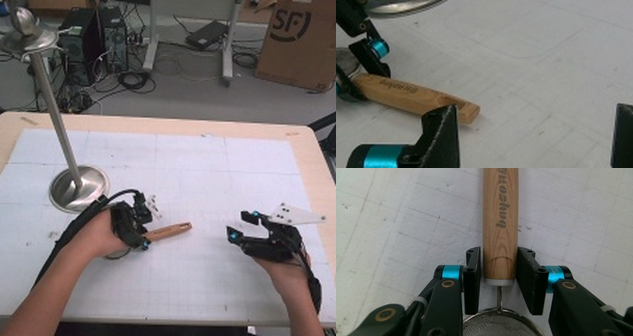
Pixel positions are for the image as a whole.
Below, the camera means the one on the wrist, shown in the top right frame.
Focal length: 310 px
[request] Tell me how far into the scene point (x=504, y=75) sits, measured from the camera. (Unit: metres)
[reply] approx. 0.257 m
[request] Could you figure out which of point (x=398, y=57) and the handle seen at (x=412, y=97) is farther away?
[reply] point (x=398, y=57)
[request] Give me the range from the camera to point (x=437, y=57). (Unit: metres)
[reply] approx. 0.296 m
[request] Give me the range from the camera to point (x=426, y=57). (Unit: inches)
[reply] approx. 11.8 in
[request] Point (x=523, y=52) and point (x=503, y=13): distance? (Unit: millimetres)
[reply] approx. 85 mm
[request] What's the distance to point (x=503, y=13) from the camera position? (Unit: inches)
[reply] approx. 13.6 in
